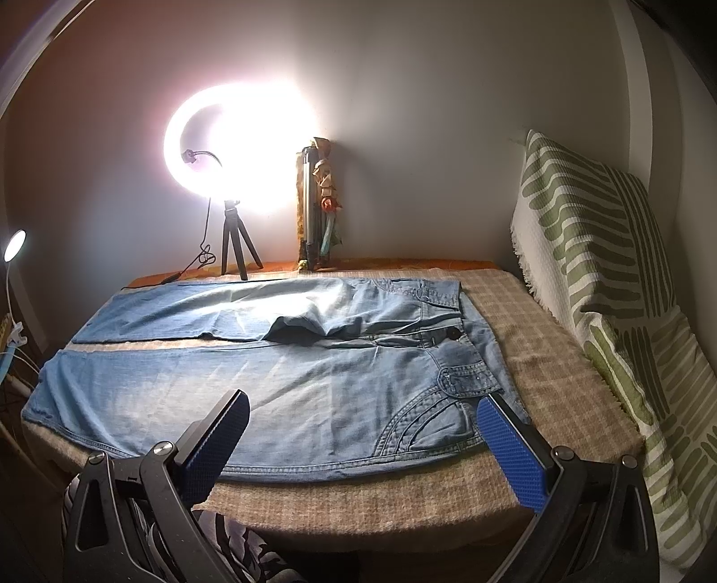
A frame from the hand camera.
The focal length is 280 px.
pixel (541, 360) camera range = 39.7cm
true distance pixel (466, 359) to pixel (303, 86) = 71.4cm
which farther pixel (466, 359) or pixel (244, 280) = pixel (244, 280)
farther of pixel (499, 239) and pixel (310, 181) = pixel (499, 239)
depth to pixel (303, 86) = 52.1cm
range to pixel (250, 171) = 61.7cm
3D dist pixel (541, 360) to pixel (310, 181) = 61.1cm
pixel (499, 239) / pixel (244, 280) distance = 74.6cm
